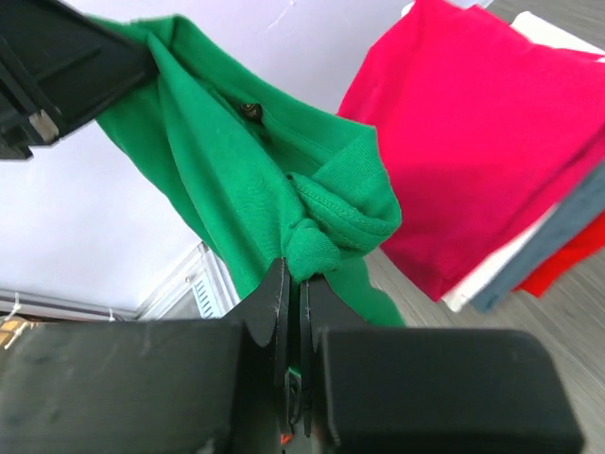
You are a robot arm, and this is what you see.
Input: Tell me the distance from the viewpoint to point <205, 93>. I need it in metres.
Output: 0.187 metres
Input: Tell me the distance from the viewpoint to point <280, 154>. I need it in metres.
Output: 0.195 metres
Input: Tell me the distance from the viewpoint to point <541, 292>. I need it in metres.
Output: 0.323 metres
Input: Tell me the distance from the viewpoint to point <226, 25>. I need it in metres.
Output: 0.424 metres
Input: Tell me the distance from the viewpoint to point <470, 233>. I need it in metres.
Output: 0.279 metres
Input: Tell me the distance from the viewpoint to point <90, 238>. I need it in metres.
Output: 0.551 metres
